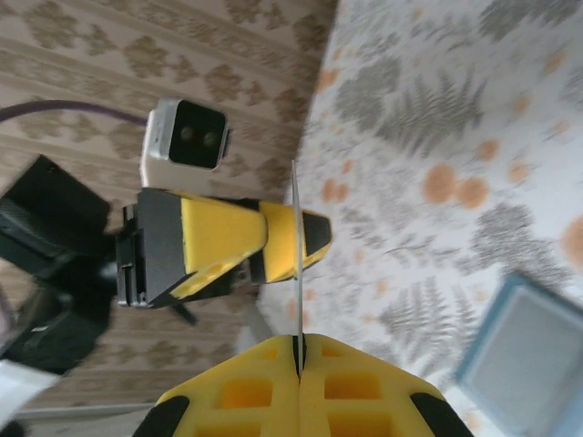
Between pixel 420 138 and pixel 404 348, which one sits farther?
pixel 420 138

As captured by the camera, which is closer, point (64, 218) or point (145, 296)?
point (145, 296)

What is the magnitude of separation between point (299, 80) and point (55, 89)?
421mm

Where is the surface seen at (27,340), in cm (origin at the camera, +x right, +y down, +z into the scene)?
(-19.7, 9.0, 26.0)

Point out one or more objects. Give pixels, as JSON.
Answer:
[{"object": "credit card", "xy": [298, 228]}]

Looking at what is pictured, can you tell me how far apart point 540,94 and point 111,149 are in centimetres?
60.8

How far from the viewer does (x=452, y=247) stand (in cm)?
32.8

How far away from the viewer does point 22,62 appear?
0.533m

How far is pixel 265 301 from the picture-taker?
0.699 m

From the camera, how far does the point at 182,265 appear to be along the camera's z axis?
0.158m

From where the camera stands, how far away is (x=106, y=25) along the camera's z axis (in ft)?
1.837

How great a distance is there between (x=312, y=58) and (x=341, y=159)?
28.7 cm

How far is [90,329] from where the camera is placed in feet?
0.873

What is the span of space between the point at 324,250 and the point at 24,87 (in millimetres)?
583

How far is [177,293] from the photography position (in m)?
0.174

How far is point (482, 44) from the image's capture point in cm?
33.3

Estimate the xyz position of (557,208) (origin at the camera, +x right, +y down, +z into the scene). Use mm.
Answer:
(189, -7, 252)
